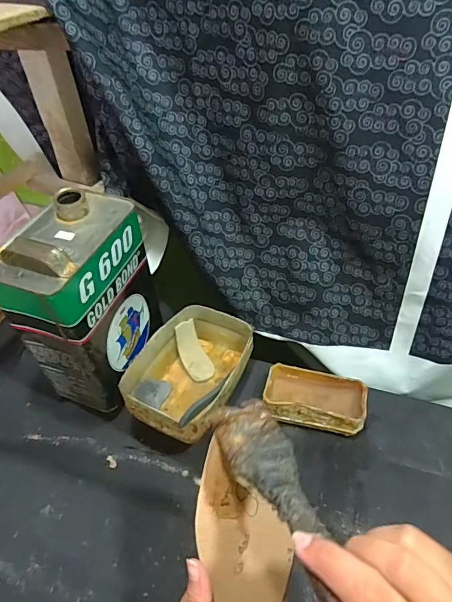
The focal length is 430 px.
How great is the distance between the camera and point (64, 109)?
65.5 centimetres

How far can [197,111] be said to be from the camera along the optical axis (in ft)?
1.994

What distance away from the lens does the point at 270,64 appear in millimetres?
503

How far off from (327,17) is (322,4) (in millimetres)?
13

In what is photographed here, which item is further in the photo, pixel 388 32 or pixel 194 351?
pixel 194 351

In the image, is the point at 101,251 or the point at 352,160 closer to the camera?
the point at 101,251

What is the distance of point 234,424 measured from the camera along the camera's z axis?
27.3cm

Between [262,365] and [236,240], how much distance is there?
0.670 ft

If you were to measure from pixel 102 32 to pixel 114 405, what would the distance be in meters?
0.481

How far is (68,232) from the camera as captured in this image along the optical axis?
473 mm

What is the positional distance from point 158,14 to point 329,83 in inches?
9.94

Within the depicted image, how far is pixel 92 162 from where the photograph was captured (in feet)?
2.322

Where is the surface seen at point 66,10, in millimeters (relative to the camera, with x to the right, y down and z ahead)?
(-184, -334, 490)

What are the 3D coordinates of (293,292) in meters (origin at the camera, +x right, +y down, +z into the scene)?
(0.108, -0.014, 0.681)

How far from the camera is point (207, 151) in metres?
0.630

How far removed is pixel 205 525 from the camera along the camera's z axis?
0.284 m

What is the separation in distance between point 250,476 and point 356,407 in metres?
0.342

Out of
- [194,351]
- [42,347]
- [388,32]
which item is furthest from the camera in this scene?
[194,351]

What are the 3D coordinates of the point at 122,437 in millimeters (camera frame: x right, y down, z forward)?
(-144, 190, 591)

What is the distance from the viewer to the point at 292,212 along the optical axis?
631mm

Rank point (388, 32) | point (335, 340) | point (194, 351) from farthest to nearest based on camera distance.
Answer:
point (335, 340), point (194, 351), point (388, 32)

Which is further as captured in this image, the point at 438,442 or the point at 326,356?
the point at 326,356

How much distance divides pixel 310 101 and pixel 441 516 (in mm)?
507
